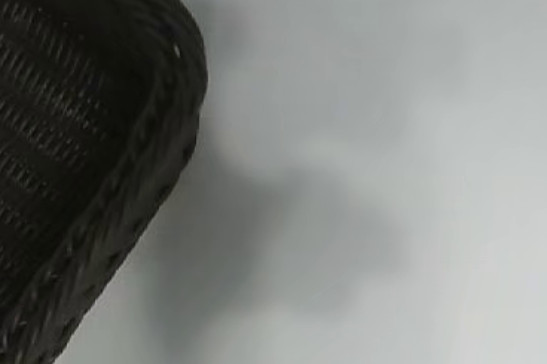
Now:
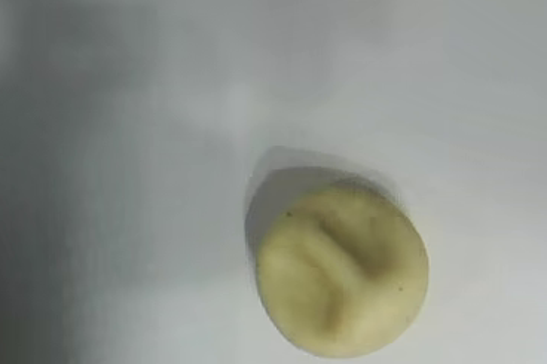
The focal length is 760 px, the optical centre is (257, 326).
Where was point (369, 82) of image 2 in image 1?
out of view
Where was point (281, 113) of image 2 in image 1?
out of view
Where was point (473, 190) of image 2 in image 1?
out of view
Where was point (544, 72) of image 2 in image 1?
out of view
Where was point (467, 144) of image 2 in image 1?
out of view
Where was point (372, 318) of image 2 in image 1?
out of view
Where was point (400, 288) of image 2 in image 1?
out of view
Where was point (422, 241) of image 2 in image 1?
out of view
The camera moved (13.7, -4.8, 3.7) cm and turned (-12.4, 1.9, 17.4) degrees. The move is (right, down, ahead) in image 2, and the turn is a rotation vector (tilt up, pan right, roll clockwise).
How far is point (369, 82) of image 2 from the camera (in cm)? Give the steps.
Match in image 1: out of view, so can't triangulate
Depth ≈ 25.1 cm
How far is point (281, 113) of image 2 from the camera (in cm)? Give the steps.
Match in image 1: out of view, so can't triangulate
Depth ≈ 26.0 cm
